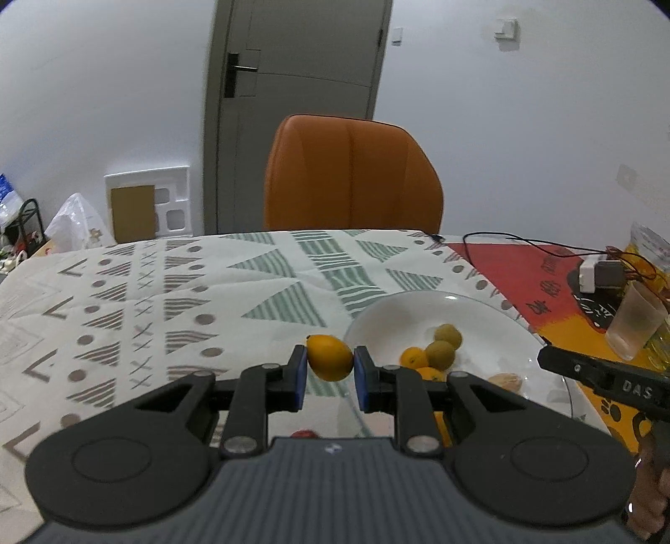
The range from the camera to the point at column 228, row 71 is 1177 millimetres.
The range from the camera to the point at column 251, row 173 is 1518 millimetres.
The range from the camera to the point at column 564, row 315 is 386 millimetres.
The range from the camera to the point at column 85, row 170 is 1132 millimetres.
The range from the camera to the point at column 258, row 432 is 64 millimetres.
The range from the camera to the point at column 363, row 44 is 1302 millimetres.
